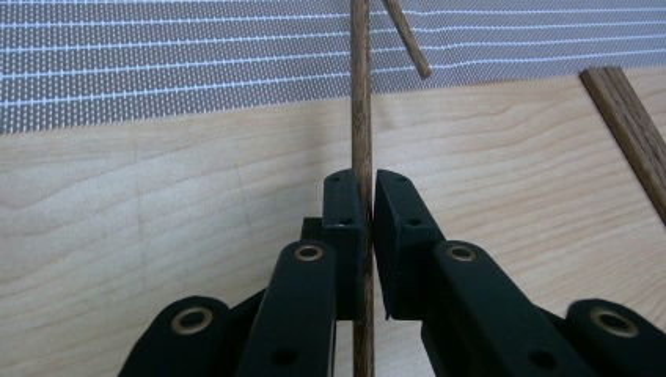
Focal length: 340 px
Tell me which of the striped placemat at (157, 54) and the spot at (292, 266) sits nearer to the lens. the spot at (292, 266)
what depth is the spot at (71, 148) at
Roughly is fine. The depth is 12 cm.
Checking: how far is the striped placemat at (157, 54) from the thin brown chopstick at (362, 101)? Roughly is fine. ~10 cm
